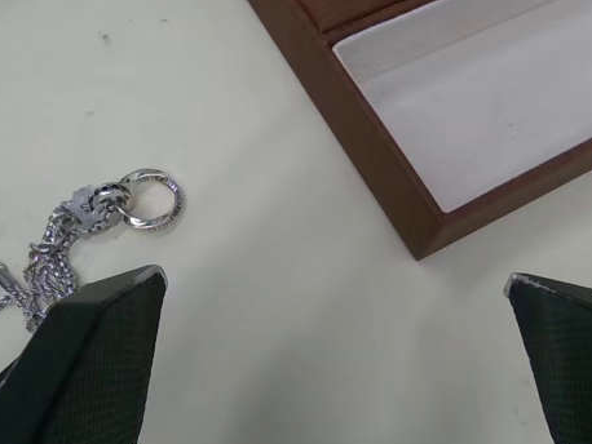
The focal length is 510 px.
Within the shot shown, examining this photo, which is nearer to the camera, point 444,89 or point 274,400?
point 274,400

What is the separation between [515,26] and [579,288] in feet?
0.417

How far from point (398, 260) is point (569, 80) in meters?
0.087

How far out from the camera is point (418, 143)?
16.1 centimetres

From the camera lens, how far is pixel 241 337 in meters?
0.139

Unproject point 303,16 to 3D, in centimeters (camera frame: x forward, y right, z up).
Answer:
(14.9, 0.2, 6.0)

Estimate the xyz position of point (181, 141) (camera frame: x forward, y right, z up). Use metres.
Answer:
(0.165, -0.037, 0.026)

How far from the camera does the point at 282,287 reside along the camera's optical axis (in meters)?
0.146

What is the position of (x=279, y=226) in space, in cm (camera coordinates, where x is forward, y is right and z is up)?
(15.4, -0.5, -0.2)

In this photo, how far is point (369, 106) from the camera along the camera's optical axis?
0.138 meters

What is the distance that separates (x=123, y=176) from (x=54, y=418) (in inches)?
4.38

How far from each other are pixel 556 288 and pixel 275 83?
0.387 feet

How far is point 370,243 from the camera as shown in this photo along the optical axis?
0.152 metres

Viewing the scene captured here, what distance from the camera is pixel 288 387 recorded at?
5.27 inches

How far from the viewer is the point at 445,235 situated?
0.134 meters

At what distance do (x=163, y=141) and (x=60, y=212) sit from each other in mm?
39

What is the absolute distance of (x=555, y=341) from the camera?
0.084 m

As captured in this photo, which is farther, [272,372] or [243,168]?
[243,168]

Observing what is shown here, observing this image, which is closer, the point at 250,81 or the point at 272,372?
the point at 272,372

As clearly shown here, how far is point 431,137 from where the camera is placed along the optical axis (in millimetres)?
162

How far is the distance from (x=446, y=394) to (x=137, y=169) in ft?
0.372
